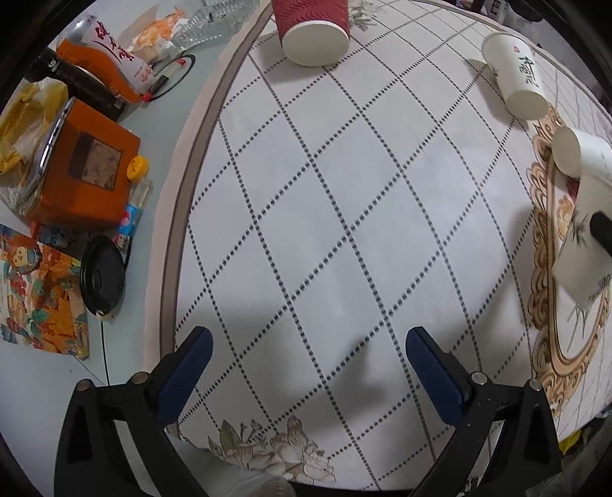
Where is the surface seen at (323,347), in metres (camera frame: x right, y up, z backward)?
(0.011, -0.062, -0.155)

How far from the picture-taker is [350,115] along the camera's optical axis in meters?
0.165

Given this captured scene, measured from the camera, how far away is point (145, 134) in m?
0.214

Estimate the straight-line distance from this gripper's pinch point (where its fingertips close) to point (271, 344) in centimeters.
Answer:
4.9

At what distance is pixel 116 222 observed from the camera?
0.189 m

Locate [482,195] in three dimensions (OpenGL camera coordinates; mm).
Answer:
(139, 51, -144)

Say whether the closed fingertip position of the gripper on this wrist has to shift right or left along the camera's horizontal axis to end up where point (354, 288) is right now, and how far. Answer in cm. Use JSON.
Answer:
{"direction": "right", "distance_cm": 3.2}

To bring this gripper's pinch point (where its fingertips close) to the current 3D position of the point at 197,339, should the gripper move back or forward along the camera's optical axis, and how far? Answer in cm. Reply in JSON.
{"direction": "back", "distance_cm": 3.8}

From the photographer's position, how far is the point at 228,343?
0.549 feet

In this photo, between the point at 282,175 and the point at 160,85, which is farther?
the point at 160,85

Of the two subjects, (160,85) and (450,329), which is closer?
(450,329)

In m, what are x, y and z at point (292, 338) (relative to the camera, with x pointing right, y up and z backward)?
(-0.011, -0.056, -0.159)

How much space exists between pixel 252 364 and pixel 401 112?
0.236m

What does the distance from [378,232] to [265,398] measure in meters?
0.151

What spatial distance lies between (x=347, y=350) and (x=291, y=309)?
0.049m

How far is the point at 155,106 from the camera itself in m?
0.217

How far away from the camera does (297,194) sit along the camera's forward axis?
167mm

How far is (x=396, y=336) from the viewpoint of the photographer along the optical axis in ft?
0.484

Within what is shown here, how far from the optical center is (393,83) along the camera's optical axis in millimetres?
163

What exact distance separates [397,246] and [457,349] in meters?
0.091

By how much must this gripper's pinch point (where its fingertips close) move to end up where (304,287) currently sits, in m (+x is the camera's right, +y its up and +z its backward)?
(-0.002, 0.015, -0.032)

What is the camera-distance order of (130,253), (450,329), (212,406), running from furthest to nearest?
(130,253)
(212,406)
(450,329)

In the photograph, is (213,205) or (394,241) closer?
(394,241)

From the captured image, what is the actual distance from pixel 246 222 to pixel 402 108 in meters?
0.162

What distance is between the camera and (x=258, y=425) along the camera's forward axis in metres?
0.158

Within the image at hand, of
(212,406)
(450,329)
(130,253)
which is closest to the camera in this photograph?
(450,329)

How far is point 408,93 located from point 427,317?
190 millimetres
